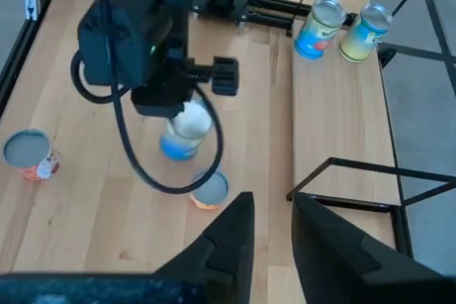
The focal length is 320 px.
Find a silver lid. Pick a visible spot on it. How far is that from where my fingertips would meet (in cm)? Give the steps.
Where the fingertips would meet: pixel (266, 207), depth ≈ 10.9 cm
Silver lid: pixel (328, 11), depth ≈ 59.4 cm
Forward = object depth − fingertip depth = 59.4 − 10.9 = 48.5 cm
Right of the fingertips ≈ 16.4 cm
Down from the fingertips ≈ -28.3 cm
Distance = √(forward² + right² + down²) = √(48.5² + 16.4² + (-28.3)²) = 58.5 cm
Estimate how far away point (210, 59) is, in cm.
67.6
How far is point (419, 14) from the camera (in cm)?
233.8
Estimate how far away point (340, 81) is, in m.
0.662
